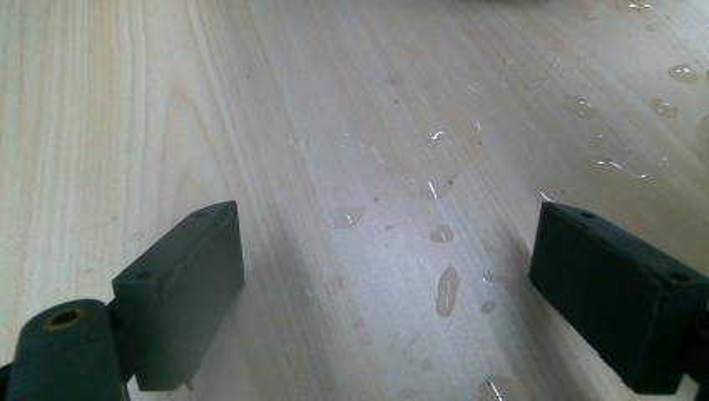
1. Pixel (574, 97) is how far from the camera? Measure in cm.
13.4
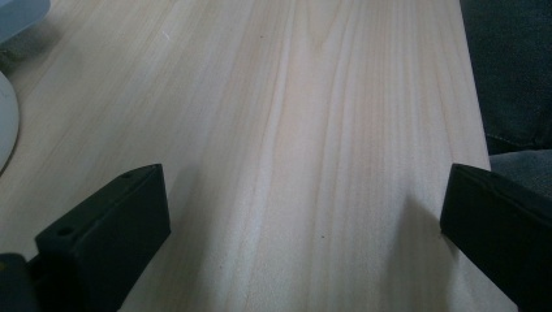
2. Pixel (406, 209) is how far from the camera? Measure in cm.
10.4
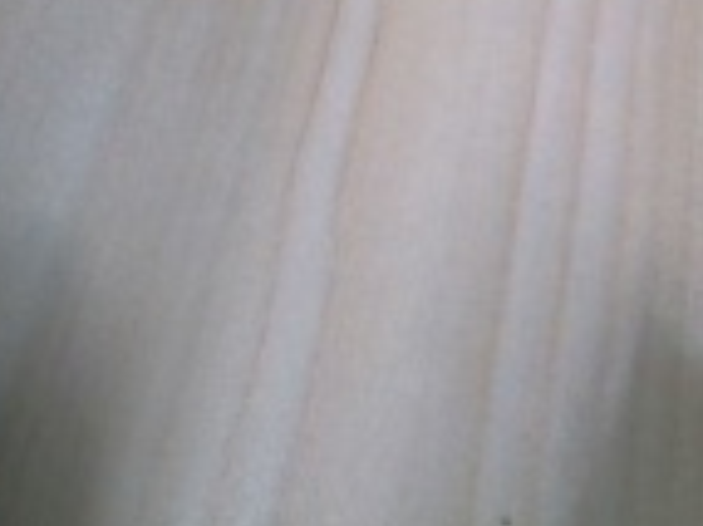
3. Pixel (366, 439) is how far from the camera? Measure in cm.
10.8
